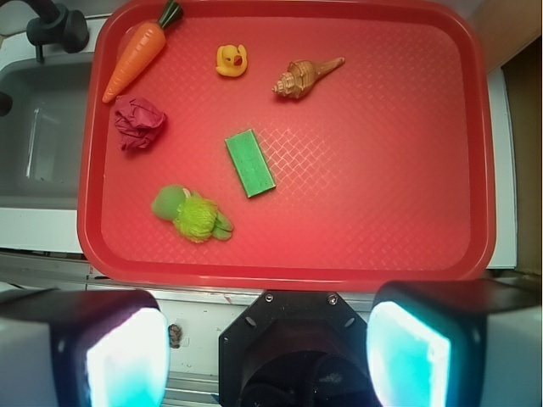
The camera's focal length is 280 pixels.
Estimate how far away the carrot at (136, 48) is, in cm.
28.0
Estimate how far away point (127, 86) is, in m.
0.30
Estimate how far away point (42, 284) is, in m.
0.30
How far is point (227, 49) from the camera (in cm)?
27.0
